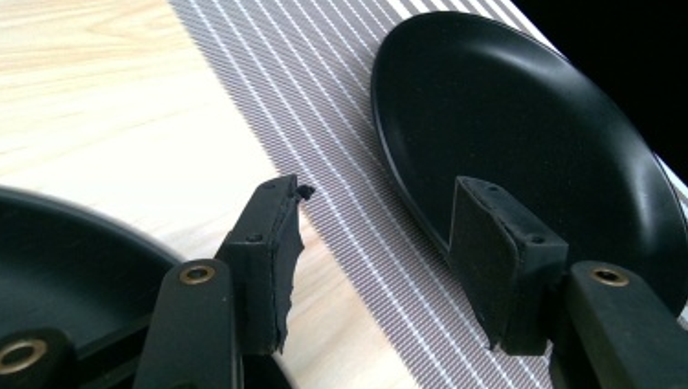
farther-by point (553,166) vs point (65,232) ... 144 mm
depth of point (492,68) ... 274 mm
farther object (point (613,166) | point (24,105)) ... Point (613,166)
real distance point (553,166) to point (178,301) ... 249 mm
